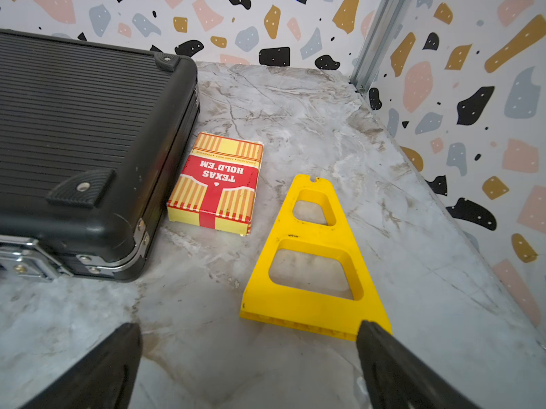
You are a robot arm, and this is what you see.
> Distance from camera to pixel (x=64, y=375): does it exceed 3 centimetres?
yes
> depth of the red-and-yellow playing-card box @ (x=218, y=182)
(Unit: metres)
0.192 metres
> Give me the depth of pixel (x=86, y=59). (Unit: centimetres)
19.6 centimetres
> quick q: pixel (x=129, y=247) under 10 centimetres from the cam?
no
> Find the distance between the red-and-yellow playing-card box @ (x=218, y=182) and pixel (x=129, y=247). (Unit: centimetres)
8.8 centimetres
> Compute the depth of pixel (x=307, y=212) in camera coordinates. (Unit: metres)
0.220 metres
